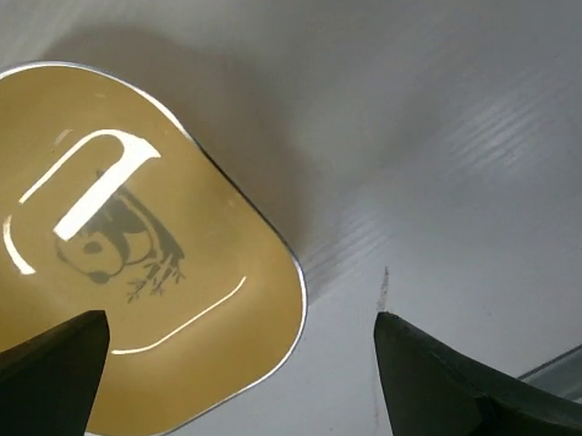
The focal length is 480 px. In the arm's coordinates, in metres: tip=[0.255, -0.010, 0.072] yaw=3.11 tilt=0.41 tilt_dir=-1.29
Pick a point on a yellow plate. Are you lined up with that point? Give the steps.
Yellow plate: at (64, 198)
Spot straight below the gripper: (262, 247)
Error right in the image ~ -0.082 m
Error up in the image ~ 0.018 m
Image right, in the arm's axes = (cos(yaw), sin(yaw)) = (cos(3.11), sin(3.11)) = (-1.000, 0.032)
Image up, in the arm's axes = (-sin(yaw), cos(yaw)) = (-0.032, -1.000)
Move = error right * image right + error up * image up = -0.082 * (-1.000, 0.032) + 0.018 * (-0.032, -1.000) = (0.081, -0.021) m
New position = tip + move = (0.255, -0.010) + (0.081, -0.021) = (0.336, -0.031) m
Length of the move = sqrt(0.081**2 + (-0.021)**2) = 0.084 m
Lined up (within 0.02 m)? 0.084 >= 0.02, so no
